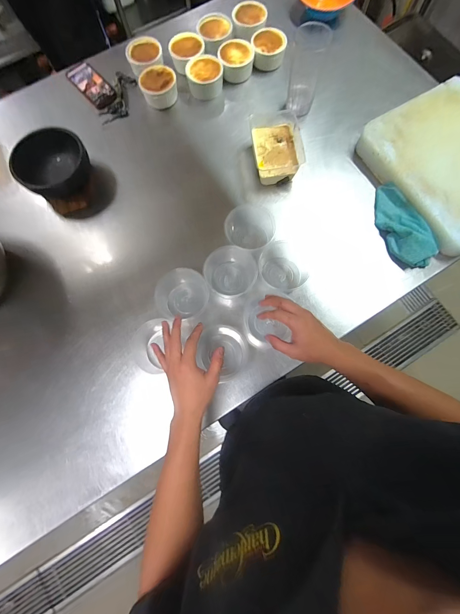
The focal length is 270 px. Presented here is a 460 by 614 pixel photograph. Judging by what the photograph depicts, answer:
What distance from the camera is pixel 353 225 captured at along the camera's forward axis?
1.26 metres

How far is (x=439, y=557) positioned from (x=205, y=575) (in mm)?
188

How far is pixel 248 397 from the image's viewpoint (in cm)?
57.6

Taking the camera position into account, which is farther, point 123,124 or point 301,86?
point 123,124

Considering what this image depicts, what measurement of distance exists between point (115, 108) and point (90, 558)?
185.0cm

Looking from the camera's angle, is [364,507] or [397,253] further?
[397,253]

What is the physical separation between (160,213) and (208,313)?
297mm

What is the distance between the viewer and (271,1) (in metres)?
0.85

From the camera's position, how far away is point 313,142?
42.85 inches

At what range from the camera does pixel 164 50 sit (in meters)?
0.78

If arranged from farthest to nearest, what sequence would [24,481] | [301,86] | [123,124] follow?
[123,124] → [301,86] → [24,481]

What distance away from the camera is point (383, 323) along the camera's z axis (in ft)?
4.72

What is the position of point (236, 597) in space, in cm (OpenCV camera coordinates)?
(0.4, 21.2, 19.4)

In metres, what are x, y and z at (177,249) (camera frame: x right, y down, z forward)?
(-0.132, -0.143, 0.669)

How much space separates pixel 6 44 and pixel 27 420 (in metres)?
2.03

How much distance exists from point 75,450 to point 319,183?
1.34 m

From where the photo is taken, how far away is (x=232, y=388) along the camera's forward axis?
1.918 ft

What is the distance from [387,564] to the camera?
6.59 inches

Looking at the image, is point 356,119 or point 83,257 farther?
point 356,119

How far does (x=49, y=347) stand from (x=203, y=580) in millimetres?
589

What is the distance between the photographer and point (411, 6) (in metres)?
1.57

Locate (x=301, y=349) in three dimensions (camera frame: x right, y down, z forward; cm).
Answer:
(11.7, 7.0, 43.5)

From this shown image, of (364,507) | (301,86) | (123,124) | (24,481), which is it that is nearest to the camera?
(364,507)
